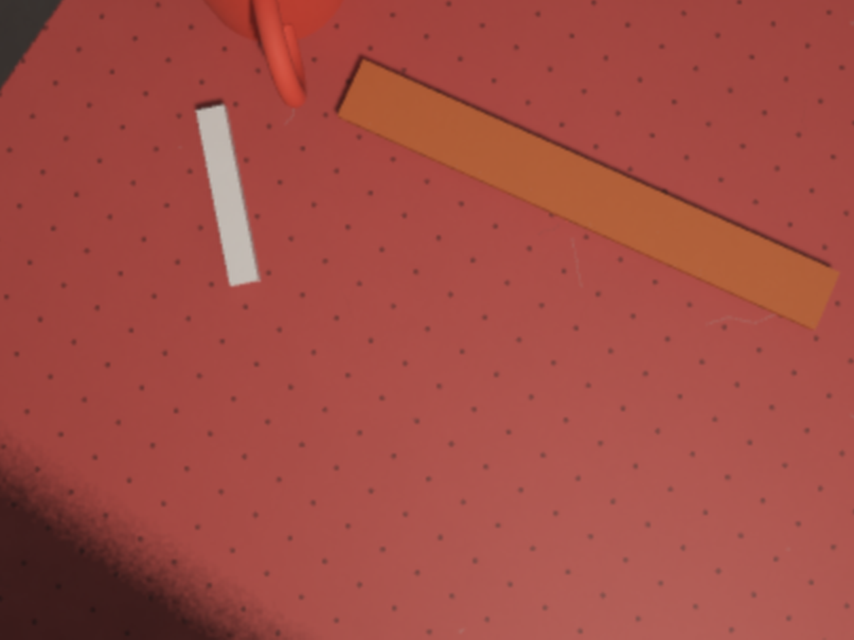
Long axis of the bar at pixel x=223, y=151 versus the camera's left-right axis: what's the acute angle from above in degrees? 78
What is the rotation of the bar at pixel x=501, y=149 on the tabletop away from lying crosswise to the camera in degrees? 24
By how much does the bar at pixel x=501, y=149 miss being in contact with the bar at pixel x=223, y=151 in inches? 2.0
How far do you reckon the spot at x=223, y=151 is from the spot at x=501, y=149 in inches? 5.1
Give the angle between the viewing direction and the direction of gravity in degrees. 1
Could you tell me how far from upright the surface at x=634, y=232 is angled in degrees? 89
